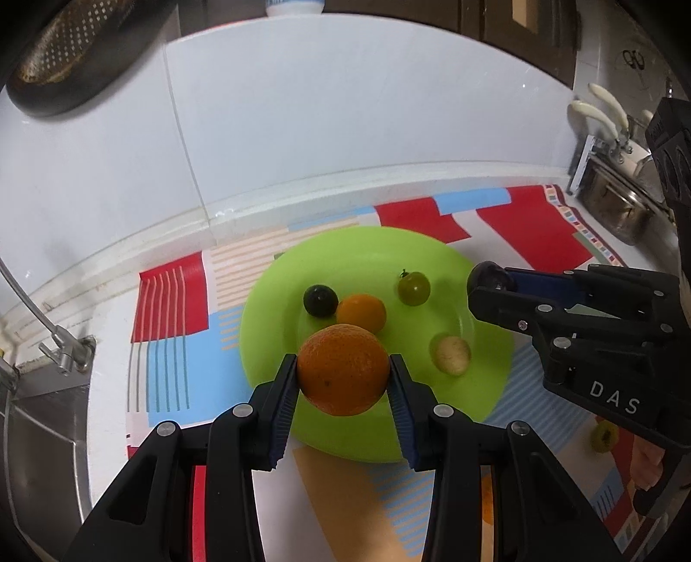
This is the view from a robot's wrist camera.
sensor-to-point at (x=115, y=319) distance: 23 cm
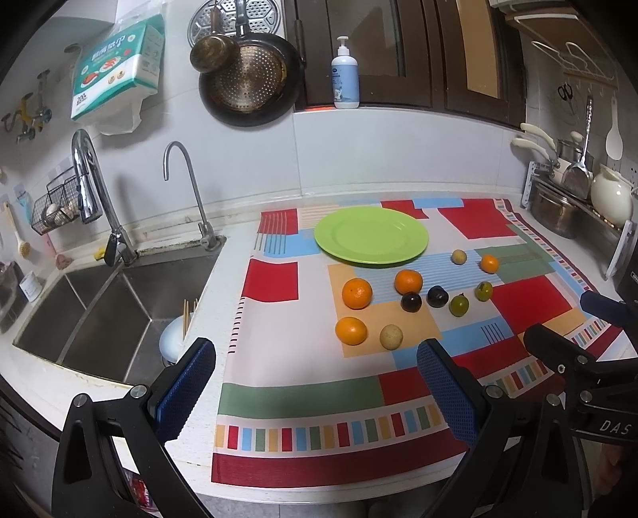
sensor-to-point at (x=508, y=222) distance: 50 cm
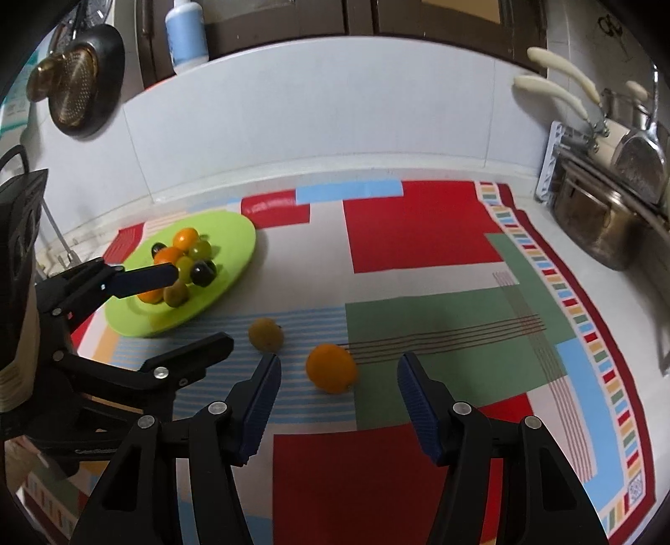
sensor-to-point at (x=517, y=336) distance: 18 cm
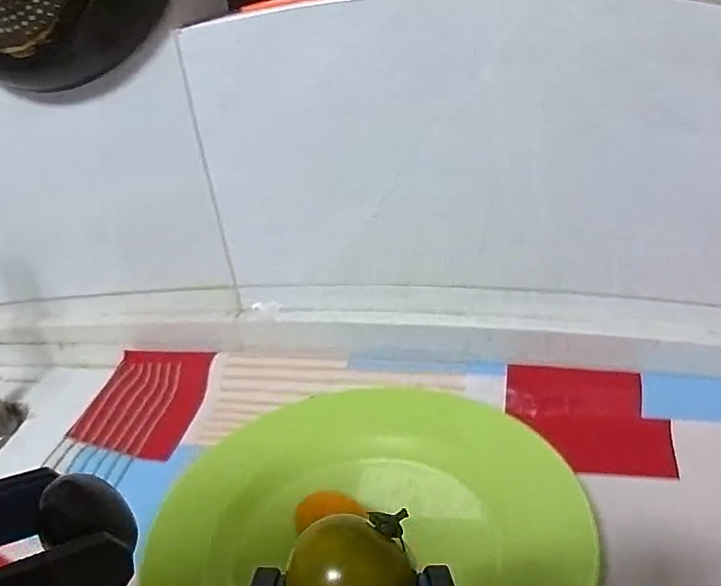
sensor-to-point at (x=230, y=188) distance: 37 cm
